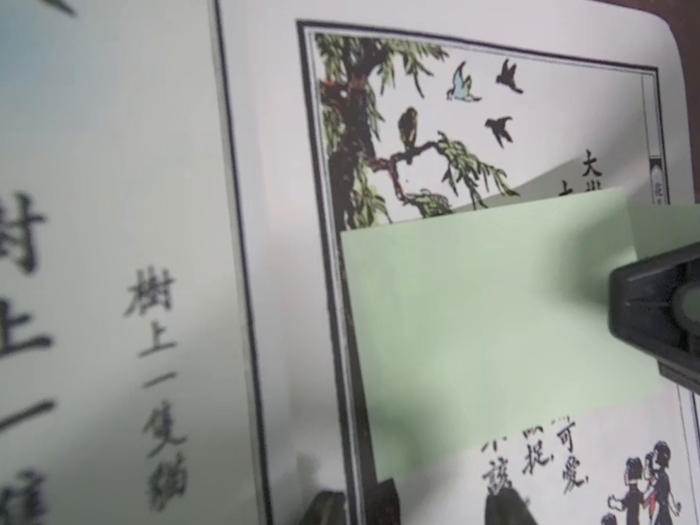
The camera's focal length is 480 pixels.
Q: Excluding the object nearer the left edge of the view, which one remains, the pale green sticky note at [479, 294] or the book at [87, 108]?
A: the pale green sticky note
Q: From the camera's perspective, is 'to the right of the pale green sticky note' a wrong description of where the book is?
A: yes
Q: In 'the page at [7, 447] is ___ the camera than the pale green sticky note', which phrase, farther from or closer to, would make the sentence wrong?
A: farther from
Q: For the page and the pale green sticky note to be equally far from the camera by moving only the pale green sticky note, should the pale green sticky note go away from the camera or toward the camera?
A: toward the camera
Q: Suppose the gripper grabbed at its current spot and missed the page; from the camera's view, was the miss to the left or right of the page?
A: right
